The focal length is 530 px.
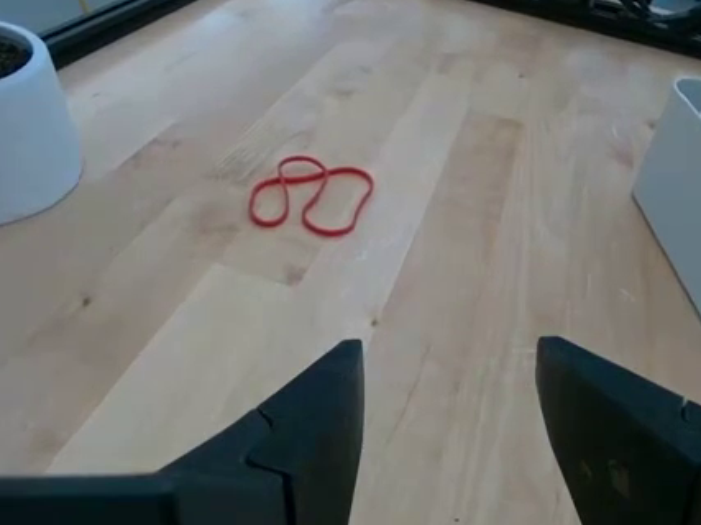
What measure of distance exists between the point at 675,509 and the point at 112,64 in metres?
0.469

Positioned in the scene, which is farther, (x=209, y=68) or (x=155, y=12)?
(x=155, y=12)

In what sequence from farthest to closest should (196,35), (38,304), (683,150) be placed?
(196,35)
(683,150)
(38,304)

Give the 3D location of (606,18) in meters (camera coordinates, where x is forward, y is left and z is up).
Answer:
(0.604, -0.305, 0.291)

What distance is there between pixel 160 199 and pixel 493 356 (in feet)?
0.685

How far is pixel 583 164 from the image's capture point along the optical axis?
0.393 m

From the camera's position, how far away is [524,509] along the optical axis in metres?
0.205

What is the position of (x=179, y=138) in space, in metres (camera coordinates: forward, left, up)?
(0.367, 0.113, 0.083)

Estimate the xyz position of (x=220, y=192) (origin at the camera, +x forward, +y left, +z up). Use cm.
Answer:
(33.0, 7.8, 4.2)

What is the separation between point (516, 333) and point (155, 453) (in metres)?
0.175

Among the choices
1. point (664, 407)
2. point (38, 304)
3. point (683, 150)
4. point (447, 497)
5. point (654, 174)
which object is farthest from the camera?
point (654, 174)

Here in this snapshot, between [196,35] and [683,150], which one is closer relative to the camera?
[683,150]

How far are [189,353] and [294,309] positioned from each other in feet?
0.174

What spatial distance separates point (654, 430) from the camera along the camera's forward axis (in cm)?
6.3

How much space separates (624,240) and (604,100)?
20.9 centimetres

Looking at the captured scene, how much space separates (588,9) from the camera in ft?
2.017

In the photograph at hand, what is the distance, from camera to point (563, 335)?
0.271m

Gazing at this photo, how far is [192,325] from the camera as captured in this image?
10.15 inches

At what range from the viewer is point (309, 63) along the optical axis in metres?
0.469

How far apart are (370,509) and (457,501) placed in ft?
0.113

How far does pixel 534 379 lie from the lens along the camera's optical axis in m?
0.249

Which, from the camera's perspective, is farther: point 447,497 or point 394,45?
point 394,45

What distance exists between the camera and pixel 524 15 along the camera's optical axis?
2.034ft
